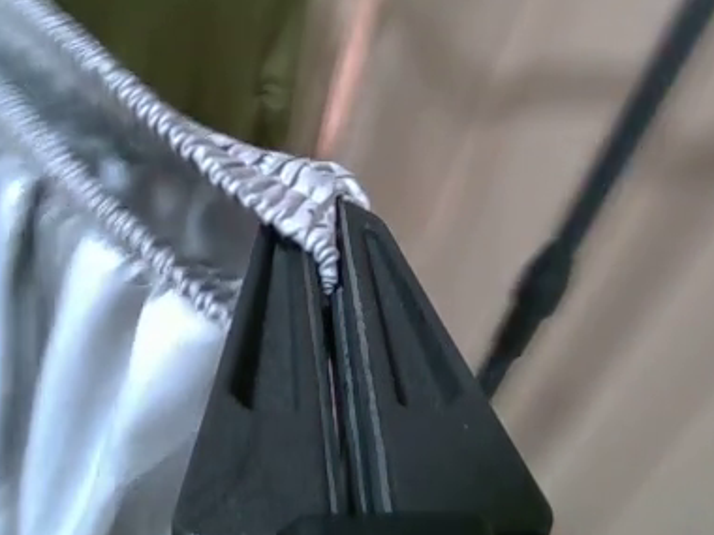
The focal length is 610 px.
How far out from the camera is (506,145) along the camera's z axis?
0.678 metres

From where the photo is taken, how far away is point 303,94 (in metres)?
0.724

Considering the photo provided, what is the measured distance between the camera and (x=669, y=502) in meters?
0.834

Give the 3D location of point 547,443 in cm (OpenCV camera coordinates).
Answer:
(25.2, 23.6, 85.5)

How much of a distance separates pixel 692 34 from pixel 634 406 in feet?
1.791

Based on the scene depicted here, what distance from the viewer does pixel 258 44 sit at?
2.301 ft

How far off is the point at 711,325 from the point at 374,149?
16.40 inches

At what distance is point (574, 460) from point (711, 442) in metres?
0.159

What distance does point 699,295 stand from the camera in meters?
0.703

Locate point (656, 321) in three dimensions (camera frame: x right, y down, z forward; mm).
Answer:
(335, 61, 731)

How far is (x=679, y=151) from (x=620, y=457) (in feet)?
1.317

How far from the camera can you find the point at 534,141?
2.213ft

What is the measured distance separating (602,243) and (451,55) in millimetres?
263

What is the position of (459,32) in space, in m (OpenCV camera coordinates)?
(0.108, -0.248, 0.652)

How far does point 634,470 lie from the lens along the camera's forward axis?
2.711 ft

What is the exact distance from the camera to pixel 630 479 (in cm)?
83.5

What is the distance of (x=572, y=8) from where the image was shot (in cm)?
60.4

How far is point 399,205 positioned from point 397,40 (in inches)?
7.63
